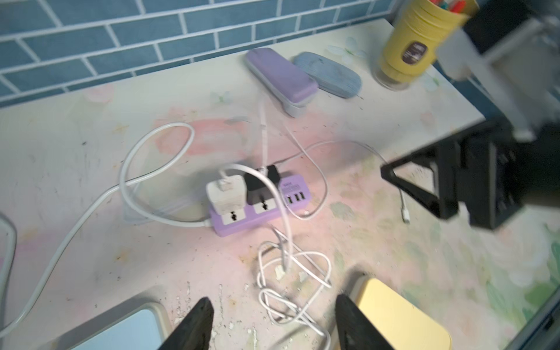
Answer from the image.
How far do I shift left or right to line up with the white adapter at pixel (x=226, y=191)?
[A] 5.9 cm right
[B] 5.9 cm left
[B]
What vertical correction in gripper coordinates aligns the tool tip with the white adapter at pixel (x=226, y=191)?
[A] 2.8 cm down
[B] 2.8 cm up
[A]
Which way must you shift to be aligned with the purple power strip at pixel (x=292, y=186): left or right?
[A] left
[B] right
[B]
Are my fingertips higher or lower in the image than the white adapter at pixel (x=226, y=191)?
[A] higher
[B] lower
[B]
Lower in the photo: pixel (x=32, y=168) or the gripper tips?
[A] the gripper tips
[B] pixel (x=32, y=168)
[A]
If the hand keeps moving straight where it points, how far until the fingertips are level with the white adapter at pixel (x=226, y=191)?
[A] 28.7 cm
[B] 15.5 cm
[B]
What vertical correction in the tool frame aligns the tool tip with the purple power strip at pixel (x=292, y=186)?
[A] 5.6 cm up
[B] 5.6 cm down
[B]
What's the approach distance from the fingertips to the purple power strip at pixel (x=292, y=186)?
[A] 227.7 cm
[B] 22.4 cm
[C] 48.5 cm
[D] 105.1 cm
[B]
